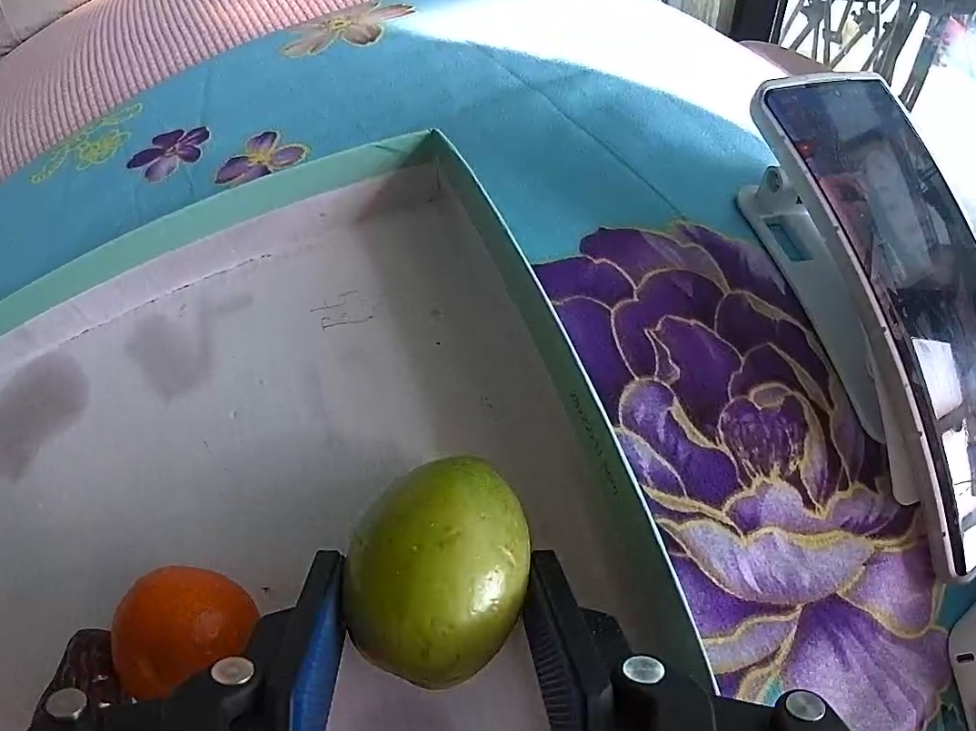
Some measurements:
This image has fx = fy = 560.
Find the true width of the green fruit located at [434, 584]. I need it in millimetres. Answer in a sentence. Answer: The green fruit located at [434, 584] has a width of 36 mm.
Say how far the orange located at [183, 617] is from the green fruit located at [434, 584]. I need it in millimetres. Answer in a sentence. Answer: A straight line from the orange located at [183, 617] to the green fruit located at [434, 584] would be 55 mm long.
